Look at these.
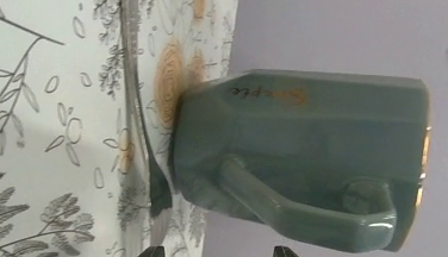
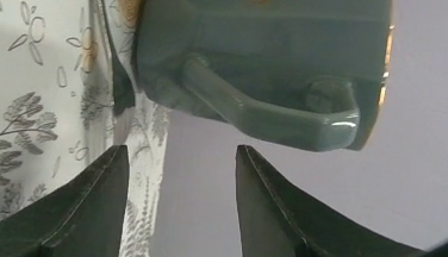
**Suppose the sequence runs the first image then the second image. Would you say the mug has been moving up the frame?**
yes

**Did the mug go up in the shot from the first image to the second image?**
yes

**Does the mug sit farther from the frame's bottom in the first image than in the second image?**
no

